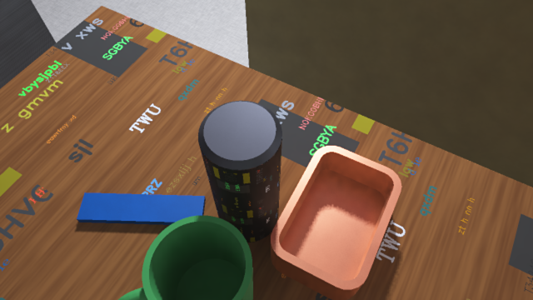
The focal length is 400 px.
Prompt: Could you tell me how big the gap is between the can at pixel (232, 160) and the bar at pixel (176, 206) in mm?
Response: 14 mm

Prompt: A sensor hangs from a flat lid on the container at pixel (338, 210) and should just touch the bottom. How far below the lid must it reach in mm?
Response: 32 mm

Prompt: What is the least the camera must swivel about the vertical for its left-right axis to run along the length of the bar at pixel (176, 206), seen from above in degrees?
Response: 2 degrees

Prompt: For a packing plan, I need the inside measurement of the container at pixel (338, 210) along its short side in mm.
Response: 65 mm

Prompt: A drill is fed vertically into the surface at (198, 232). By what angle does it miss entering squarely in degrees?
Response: 89 degrees

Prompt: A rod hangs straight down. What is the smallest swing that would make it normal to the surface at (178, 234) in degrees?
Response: 89 degrees

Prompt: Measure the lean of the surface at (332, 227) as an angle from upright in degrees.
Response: 90 degrees

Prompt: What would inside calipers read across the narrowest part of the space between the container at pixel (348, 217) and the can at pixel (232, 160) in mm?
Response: 5 mm

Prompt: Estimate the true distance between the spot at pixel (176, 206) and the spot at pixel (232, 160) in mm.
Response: 144 mm

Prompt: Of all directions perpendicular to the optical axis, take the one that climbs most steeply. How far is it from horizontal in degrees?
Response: 32 degrees

